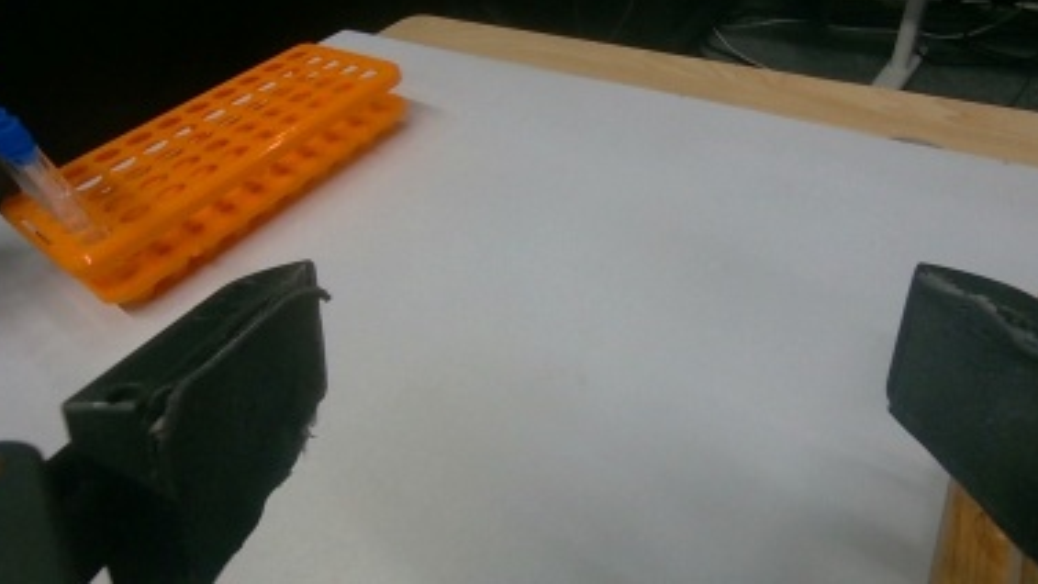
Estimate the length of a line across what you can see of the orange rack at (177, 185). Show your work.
Real size: about 23.8 cm
Edge pixels: (55, 261), (395, 67)
Size in pixels = sqrt((395 - 55)^2 + (261 - 67)^2) = 391 px
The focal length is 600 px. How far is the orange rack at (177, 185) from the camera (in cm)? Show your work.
Distance = focal length * real size / size in pixels = 600 * 23.8 / 391 = 36.5 cm
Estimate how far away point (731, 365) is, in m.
0.264
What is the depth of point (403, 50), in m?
0.576
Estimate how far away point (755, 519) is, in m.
0.215
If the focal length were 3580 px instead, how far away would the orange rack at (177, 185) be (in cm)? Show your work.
Distance = focal length * real size / size in pixels = 3580 * 23.8 / 391 = 217.9 cm
